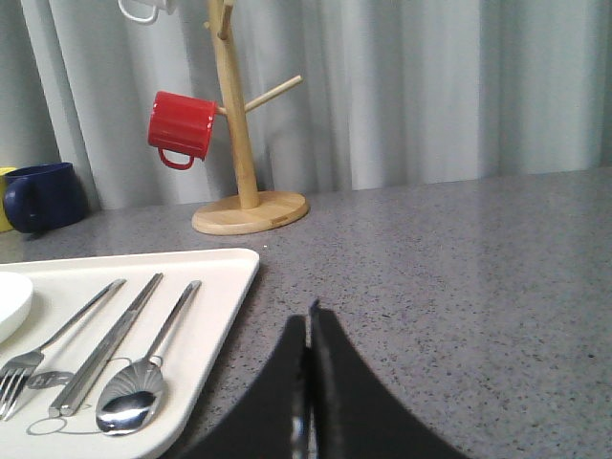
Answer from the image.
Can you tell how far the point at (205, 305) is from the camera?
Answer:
15.1 inches
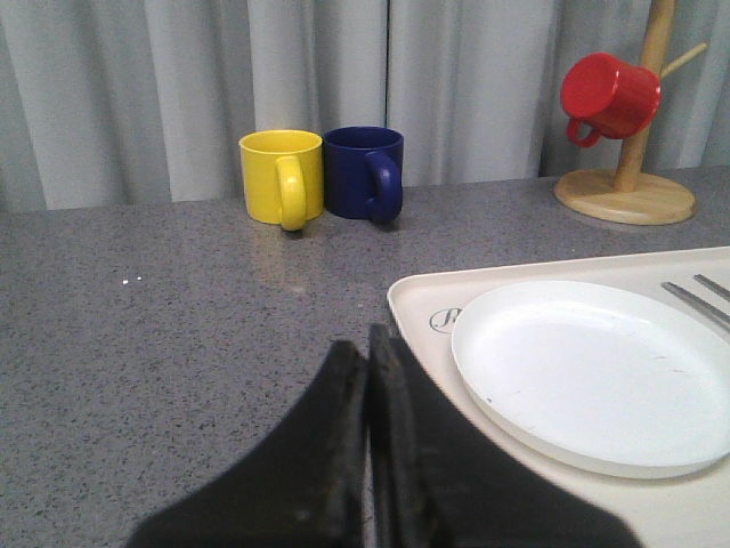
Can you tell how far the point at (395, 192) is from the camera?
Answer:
21.7 inches
